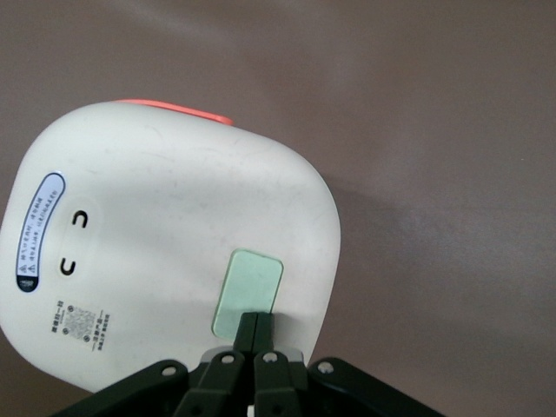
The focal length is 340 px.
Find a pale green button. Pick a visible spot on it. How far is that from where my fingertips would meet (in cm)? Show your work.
Where the fingertips would meet: pixel (260, 324), depth ~ 15.5 cm
Pale green button: pixel (254, 274), depth ~ 16.6 cm
Forward = object depth - fingertip depth = 16.6 - 15.5 = 1.1 cm
Right of the fingertips ~ -0.4 cm
Down from the fingertips ~ -2.1 cm
Total distance = sqrt(forward**2 + right**2 + down**2) = sqrt(1.1**2 + (-0.4)**2 + (-2.1)**2) = 2.4 cm
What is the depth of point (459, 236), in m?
0.321
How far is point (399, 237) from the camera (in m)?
0.326
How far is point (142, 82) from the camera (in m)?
0.354
